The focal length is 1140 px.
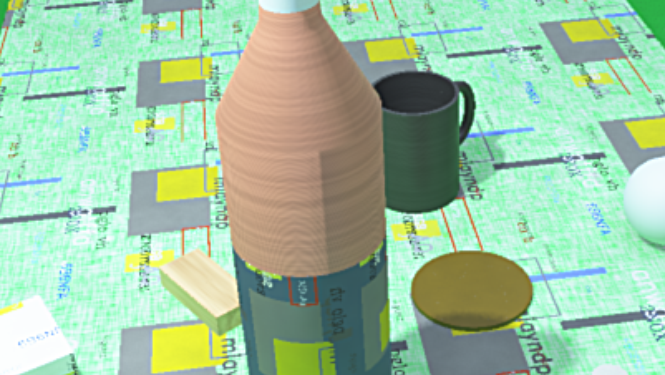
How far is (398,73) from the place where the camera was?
0.924 metres

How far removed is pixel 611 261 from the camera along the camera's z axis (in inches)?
33.59

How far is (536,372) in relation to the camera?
0.760m

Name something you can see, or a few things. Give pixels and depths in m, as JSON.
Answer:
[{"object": "bottle", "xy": [309, 233], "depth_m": 0.594}, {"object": "mug", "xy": [422, 138], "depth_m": 0.880}, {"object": "box", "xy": [4, 369], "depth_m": 0.732}]

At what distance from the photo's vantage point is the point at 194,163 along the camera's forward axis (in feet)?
3.286

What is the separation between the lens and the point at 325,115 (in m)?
0.567

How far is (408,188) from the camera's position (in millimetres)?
906

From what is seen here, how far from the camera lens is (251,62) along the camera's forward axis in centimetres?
57.2

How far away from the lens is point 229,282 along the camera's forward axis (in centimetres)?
83.1
